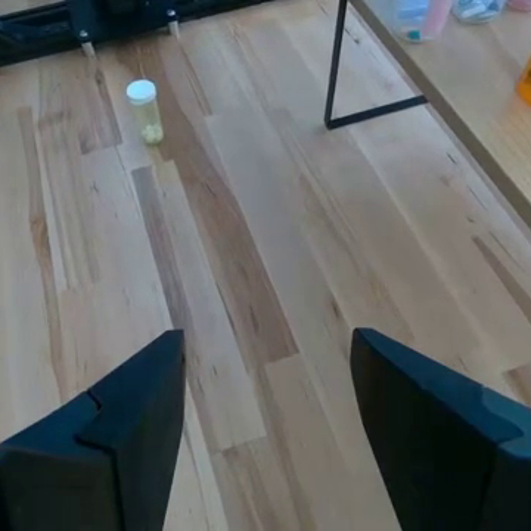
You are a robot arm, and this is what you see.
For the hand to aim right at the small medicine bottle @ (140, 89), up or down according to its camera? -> up
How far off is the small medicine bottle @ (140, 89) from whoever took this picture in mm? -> 444
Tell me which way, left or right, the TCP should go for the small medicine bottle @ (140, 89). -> left
